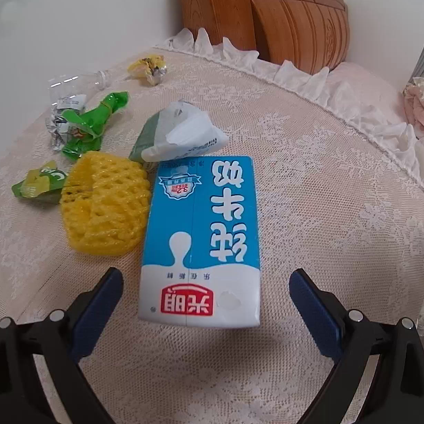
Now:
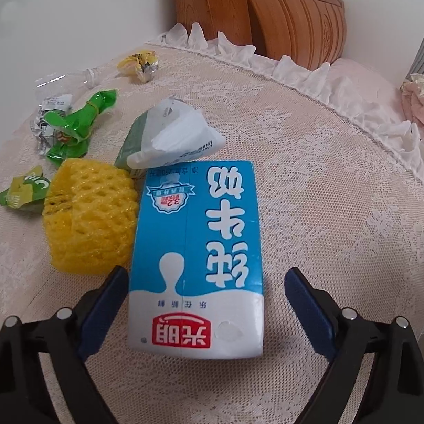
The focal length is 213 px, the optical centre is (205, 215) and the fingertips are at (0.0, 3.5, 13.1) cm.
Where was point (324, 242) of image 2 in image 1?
[318, 232]
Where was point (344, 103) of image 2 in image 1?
[341, 106]
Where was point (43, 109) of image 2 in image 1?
[58, 107]
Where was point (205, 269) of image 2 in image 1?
[209, 245]
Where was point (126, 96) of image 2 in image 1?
[136, 98]
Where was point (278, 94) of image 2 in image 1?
[279, 98]
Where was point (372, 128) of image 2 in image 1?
[368, 130]
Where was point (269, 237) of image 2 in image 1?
[267, 226]
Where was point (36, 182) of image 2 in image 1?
[53, 175]
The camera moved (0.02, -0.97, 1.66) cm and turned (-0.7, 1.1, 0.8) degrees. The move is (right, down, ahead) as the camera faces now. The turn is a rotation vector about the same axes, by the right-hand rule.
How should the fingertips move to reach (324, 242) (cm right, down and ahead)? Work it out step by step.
In image 1: (318, 232)
Lens distortion: too large to triangulate
Estimated depth ≈ 13.7 cm
Right of the camera ≈ 8.7 cm
Down from the camera ≈ 2.0 cm
Offset = (right, down, depth) − fingertips = (8.7, 2.0, 13.7) − (0.0, 3.5, 13.1) = (8.7, -1.5, 0.6) cm
Between the fingers? no
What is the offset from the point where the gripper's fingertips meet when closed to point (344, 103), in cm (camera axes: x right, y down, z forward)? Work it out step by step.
In image 1: (341, 106)
Lens distortion: too large to triangulate
Estimated depth ≈ 20.1 cm
Right of the camera ≈ 17.8 cm
Down from the camera ≈ -14.4 cm
Offset = (right, down, depth) − fingertips = (17.8, -14.4, 20.1) − (0.0, 3.5, 13.1) = (17.8, -17.9, 7.0) cm
Between the fingers? no
